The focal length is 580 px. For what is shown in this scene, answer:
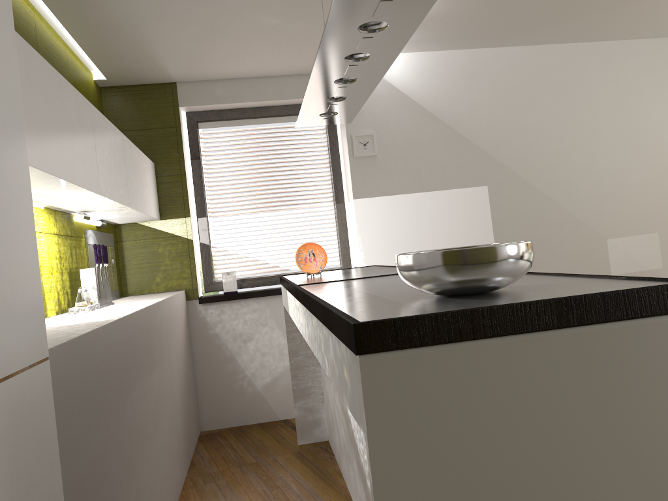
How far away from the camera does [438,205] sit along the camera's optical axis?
4568 mm

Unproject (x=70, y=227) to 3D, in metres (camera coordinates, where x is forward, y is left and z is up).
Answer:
(3.28, 1.49, 0.13)

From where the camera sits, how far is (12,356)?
126cm

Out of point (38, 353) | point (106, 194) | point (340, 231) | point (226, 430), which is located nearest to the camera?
point (38, 353)

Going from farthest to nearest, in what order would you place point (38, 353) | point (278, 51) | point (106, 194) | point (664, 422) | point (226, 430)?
point (226, 430), point (278, 51), point (106, 194), point (38, 353), point (664, 422)

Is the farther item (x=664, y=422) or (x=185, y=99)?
(x=185, y=99)

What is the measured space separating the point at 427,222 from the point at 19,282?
140 inches

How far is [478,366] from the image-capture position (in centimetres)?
99

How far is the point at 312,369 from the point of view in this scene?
12.7ft

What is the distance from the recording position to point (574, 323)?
1.02 metres

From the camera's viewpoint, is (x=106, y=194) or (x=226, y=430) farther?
(x=226, y=430)

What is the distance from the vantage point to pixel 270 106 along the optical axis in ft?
15.3

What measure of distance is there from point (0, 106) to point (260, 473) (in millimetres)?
2674

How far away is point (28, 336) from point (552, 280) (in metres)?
1.26

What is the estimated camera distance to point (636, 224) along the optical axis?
4.80 metres

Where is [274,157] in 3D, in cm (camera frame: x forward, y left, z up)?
(471, 49, 76)

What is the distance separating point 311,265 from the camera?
3225 mm

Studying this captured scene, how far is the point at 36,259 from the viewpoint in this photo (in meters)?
1.46

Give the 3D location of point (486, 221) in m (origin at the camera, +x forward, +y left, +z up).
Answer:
(4.62, -1.22, 0.23)

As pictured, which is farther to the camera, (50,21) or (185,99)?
(185,99)

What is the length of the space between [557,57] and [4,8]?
4336 millimetres

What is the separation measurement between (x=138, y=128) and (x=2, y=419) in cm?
352

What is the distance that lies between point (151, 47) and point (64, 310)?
1.75 meters
